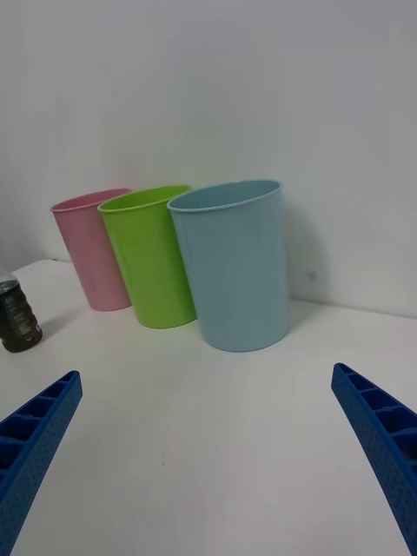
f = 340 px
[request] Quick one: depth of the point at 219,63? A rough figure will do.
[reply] The camera is separated from the point at 219,63 by 51cm.
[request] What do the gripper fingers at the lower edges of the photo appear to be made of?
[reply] Plastic
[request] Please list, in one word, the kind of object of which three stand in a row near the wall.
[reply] Bins
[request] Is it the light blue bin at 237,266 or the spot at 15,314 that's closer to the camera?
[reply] In the depth comparison of the light blue bin at 237,266 and the spot at 15,314, the closer one is the light blue bin.
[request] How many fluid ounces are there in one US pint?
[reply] 16 fluid ounces
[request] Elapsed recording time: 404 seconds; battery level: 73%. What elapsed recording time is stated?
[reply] 404 seconds
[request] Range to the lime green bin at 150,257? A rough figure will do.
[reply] The range from the camera to the lime green bin at 150,257 is 55cm.
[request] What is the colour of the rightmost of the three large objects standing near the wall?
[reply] Light blue
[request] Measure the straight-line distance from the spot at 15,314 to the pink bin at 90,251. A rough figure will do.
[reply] The direct distance between the spot at 15,314 and the pink bin at 90,251 works out to 17cm.
